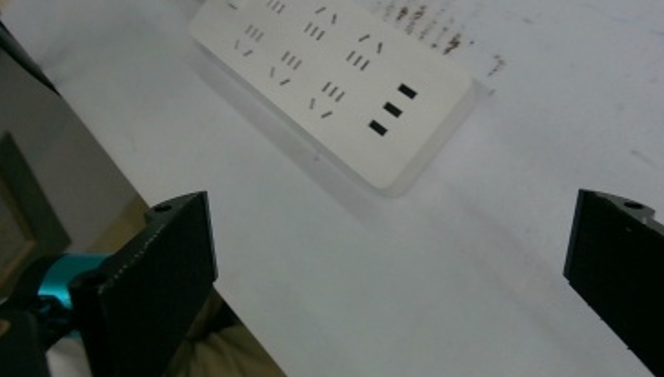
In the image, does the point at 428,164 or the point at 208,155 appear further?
the point at 208,155

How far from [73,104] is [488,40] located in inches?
15.17

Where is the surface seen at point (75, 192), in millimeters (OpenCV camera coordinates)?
(-939, 13, 1478)

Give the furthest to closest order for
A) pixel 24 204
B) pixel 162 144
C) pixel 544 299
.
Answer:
1. pixel 24 204
2. pixel 162 144
3. pixel 544 299

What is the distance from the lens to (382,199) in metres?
0.257

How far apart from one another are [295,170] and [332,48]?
0.088 m

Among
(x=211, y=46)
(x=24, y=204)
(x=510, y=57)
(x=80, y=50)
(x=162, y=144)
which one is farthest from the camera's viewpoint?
(x=24, y=204)

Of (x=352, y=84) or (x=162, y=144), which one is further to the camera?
(x=162, y=144)

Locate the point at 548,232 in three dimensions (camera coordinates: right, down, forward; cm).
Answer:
(12.1, 2.4, 21.6)

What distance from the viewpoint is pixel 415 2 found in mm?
275

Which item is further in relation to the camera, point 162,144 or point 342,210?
point 162,144

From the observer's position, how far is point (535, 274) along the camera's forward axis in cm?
21.5

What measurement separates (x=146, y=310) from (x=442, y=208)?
198 mm

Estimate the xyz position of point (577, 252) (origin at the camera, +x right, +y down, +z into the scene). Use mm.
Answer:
(60, 16, 94)

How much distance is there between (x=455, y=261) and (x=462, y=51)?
0.135 metres

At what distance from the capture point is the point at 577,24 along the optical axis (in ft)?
0.757

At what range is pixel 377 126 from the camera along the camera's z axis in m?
0.237

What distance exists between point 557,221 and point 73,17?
495 millimetres

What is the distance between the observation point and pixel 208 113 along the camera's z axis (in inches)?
12.92

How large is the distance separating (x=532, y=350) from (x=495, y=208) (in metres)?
0.079

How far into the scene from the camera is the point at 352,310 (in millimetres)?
251

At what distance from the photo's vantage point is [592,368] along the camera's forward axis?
0.644 ft

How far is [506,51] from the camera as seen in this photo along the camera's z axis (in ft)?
0.801
